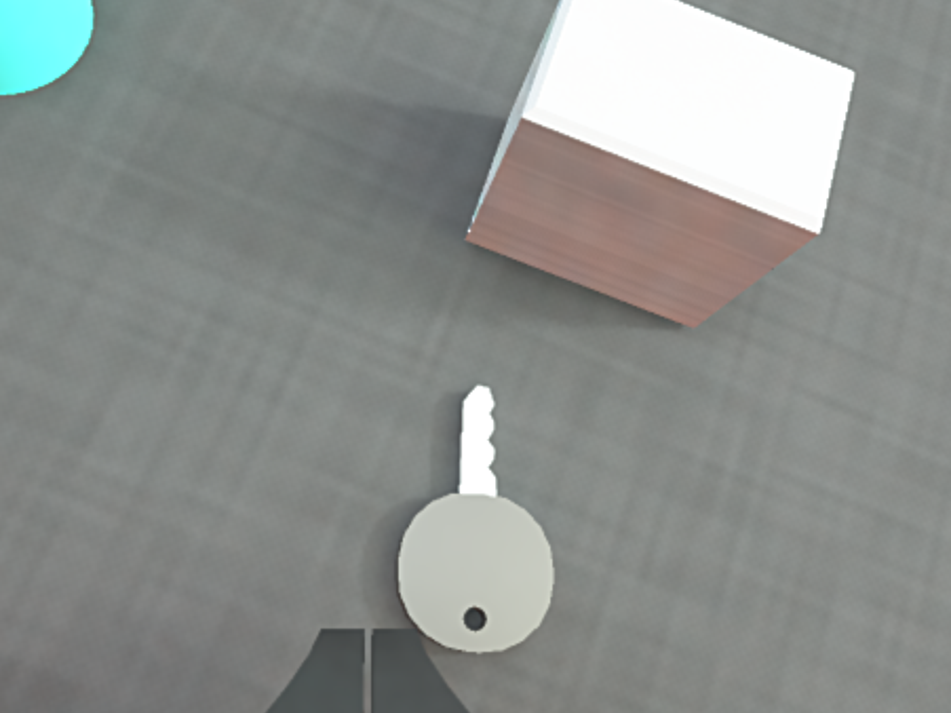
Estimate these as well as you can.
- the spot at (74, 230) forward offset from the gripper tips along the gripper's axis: 64 mm.
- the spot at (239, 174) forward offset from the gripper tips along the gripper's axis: 75 mm.
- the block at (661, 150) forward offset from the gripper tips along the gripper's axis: 41 mm.
